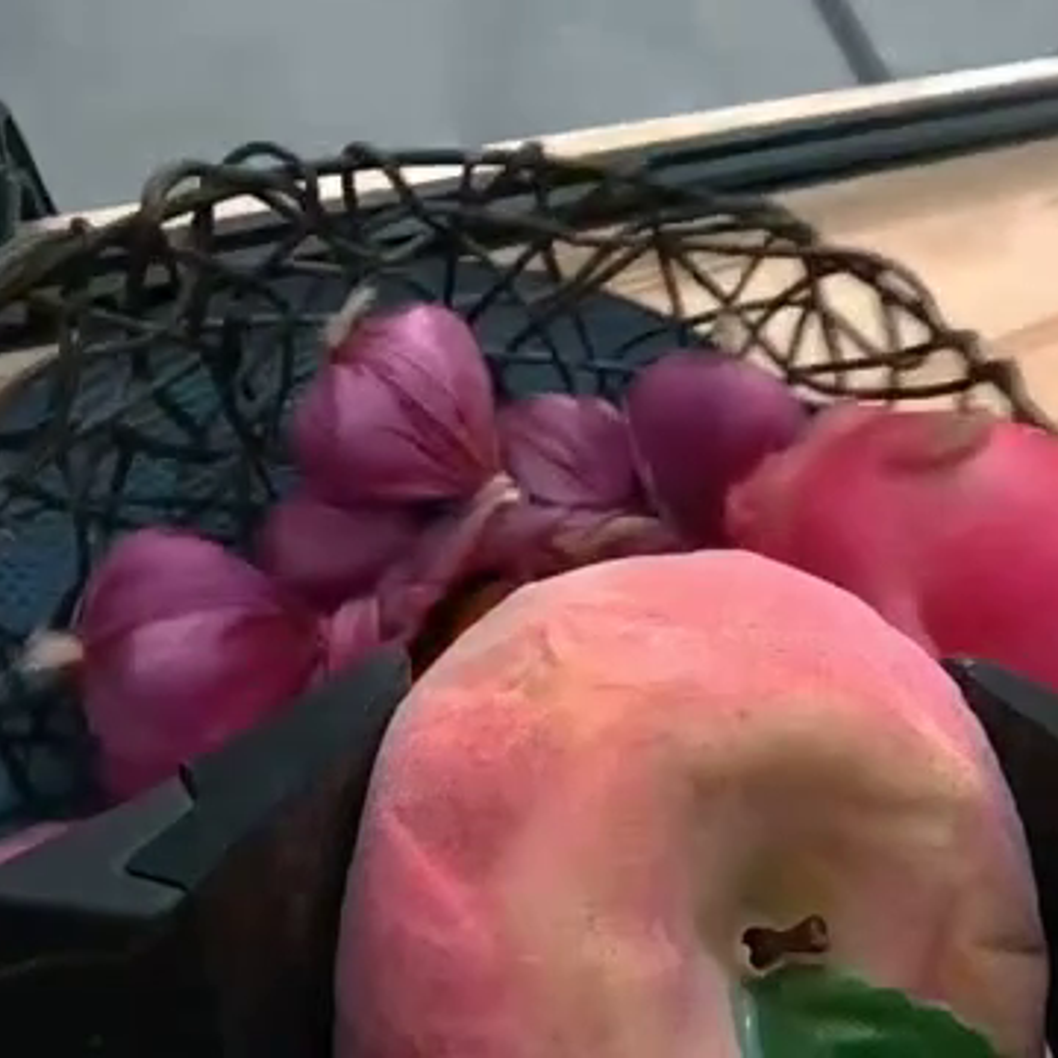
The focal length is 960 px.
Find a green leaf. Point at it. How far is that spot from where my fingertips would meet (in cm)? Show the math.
Where the fingertips would meet: pixel (694, 703), depth ≈ 11.0 cm
Green leaf: pixel (812, 1012), depth ≈ 7.6 cm
Forward = object depth - fingertip depth = 7.6 - 11.0 = -3.4 cm
Right of the fingertips ≈ 0.7 cm
Down from the fingertips ≈ 1.9 cm
Straight-line distance = √(forward² + right² + down²) = √((-3.4)² + 0.7² + 1.9²) = 4.0 cm
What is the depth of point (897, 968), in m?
0.078
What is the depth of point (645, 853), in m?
0.075
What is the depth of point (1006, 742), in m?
0.091
